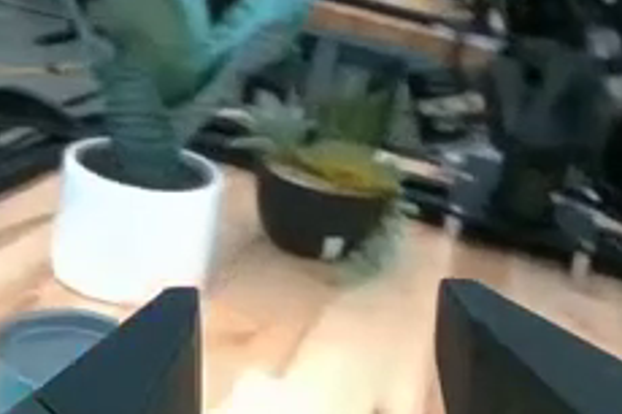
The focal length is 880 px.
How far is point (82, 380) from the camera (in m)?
0.08
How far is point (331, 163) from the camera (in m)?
0.62
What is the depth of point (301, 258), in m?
0.63
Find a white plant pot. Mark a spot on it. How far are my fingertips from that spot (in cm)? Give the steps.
Where the fingertips would meet: pixel (317, 322), depth ≈ 11.0 cm
White plant pot: pixel (133, 236), depth ≈ 50.4 cm
Forward = object depth − fingertip depth = 50.4 − 11.0 = 39.4 cm
Right of the fingertips ≈ -6.9 cm
Down from the fingertips ≈ 2.0 cm
Total distance = √(forward² + right² + down²) = √(39.4² + (-6.9)² + 2.0²) = 40.0 cm
